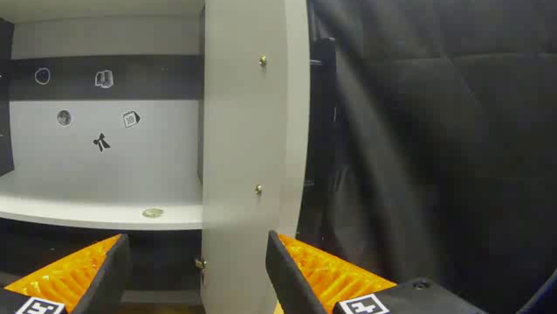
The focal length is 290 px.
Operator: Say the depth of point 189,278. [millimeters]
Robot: 507
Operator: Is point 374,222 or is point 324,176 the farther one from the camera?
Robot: point 324,176
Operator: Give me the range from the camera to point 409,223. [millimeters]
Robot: 878
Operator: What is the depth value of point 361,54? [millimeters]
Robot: 980
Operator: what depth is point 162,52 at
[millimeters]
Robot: 575
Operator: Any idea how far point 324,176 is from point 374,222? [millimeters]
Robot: 330
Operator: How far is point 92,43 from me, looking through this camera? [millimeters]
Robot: 496
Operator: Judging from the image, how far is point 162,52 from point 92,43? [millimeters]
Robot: 181
